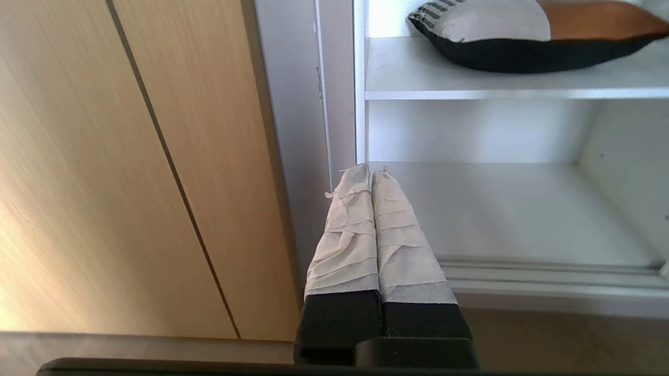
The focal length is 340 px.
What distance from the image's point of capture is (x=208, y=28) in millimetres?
379

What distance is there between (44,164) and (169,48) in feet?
0.881

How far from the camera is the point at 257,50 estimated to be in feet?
1.361

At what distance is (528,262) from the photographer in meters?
0.843

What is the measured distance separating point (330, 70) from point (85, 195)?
0.415 meters

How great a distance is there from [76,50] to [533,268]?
96.9cm

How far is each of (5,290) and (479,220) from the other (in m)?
1.086

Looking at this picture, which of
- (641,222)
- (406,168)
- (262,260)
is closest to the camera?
(262,260)

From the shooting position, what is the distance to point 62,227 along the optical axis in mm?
536

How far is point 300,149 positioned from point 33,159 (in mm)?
382

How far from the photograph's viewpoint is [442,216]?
3.218 feet

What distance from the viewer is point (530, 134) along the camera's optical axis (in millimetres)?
1087

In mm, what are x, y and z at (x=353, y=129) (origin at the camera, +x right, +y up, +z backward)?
(34, 126, -679)

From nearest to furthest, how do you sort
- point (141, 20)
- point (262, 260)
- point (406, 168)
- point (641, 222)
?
point (141, 20)
point (262, 260)
point (641, 222)
point (406, 168)

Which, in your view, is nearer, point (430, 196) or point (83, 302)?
point (83, 302)

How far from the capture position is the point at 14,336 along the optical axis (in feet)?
2.511

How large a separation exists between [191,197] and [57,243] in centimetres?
26.7

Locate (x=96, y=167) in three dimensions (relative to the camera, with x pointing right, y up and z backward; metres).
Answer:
(-0.339, 0.035, -0.475)

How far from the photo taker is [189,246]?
547 millimetres

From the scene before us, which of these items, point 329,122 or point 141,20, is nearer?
point 141,20

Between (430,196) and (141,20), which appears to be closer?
(141,20)

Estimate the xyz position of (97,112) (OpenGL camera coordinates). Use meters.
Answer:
(-0.307, 0.104, -0.432)

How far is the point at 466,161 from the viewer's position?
1168mm
